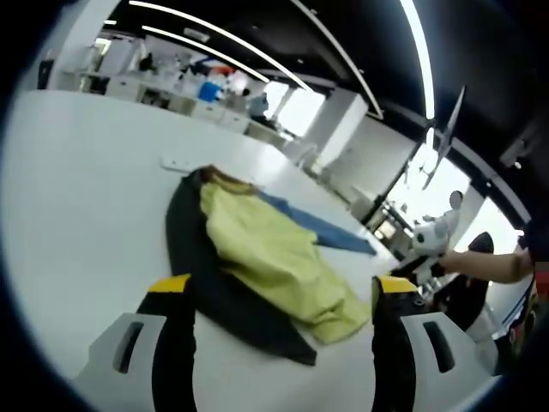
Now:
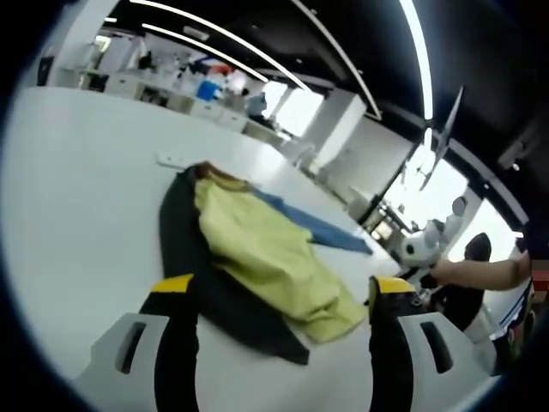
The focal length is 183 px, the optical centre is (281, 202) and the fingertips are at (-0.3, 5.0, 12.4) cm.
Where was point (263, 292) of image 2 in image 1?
[270, 295]
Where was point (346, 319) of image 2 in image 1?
[351, 320]
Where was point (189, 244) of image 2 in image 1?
[194, 248]
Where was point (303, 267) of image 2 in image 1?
[309, 269]
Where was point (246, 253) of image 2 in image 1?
[253, 257]
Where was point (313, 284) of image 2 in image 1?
[319, 286]
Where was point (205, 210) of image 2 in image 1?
[211, 215]
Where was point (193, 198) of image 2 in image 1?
[199, 203]
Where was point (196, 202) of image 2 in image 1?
[202, 206]
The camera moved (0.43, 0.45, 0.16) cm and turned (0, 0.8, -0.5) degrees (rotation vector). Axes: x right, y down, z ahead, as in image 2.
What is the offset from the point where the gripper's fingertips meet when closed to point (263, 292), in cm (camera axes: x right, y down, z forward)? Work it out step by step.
Match in image 1: (270, 295)
Lens distortion: small
Corrected for the turn = (270, 295) rotated by (0, -0.8, 0.5) degrees = (267, 295)
Disparity in x = 267 - 263 = 4 px, too small to triangulate
Estimated depth ≈ 18.1 cm
Right of the camera ≈ -2.0 cm
Down from the camera ≈ 9.8 cm
Offset = (right, down, depth) - fingertips = (-2.0, 9.8, 18.1) - (-0.3, 5.0, 12.4) = (-1.7, 4.8, 5.7) cm
Would the fingertips close on that exact spot? no
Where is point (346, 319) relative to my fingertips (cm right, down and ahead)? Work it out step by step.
Match in image 1: (351, 320)
Lens distortion: too large to triangulate
Estimated depth ≈ 22.5 cm
Right of the camera ≈ 9.8 cm
Down from the camera ≈ 18.0 cm
Offset = (right, down, depth) - fingertips = (9.8, 18.0, 22.5) - (-0.3, 5.0, 12.4) = (10.1, 13.0, 10.1) cm
Would the fingertips close on that exact spot? no
